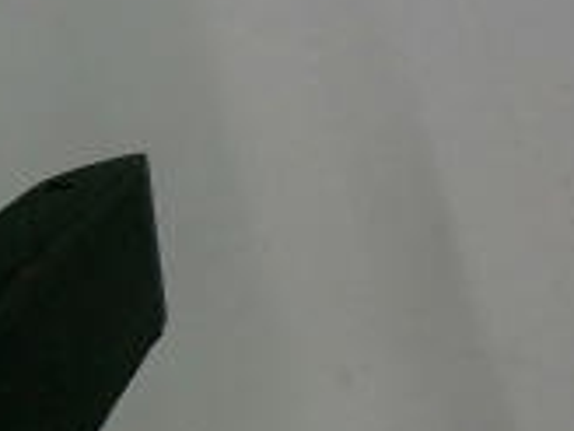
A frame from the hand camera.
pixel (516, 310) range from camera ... 0.24 meters
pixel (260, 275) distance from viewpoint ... 0.25 meters
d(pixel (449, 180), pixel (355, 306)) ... 0.05 meters
